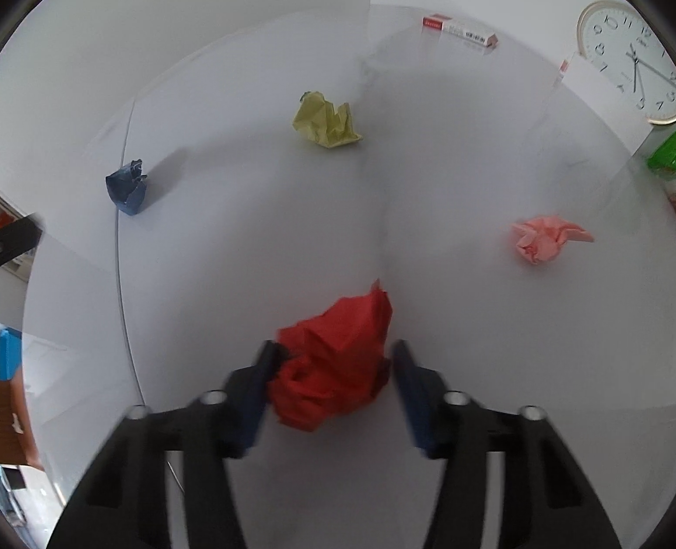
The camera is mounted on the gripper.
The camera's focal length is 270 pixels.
### Depth of the red paper ball at x=335, y=363 from the viewer, in centimeters? Tell me briefly.
Close to 9.1 centimetres.

### Depth of the pink ball at x=548, y=238 from the viewer, in centimeters? Tell me briefly.
Close to 13.1 centimetres.

### Depth of the yellow ball at x=325, y=120 from the viewer, in centimeters? Tell me briefly.
Close to 17.2 centimetres.

### Depth of pixel x=357, y=190 from the viewer, in centimeters? Tell me briefly.
Close to 17.0 centimetres.

### Depth of the blue ball at x=127, y=188 from the viewer, in centimeters? Tell me briefly.
Close to 16.3 centimetres.

### Depth of pixel x=258, y=249 from the viewer, in centimeters? Tell me briefly.
Close to 15.8 centimetres.

### Can you tell how far pixel x=237, y=177 is from the camera, in centimeters? Tell me briefly.
Depth: 18.2 centimetres.

### What's the depth to pixel x=210, y=286, in centimeters? Tell me briefly.
Depth: 15.1 centimetres.

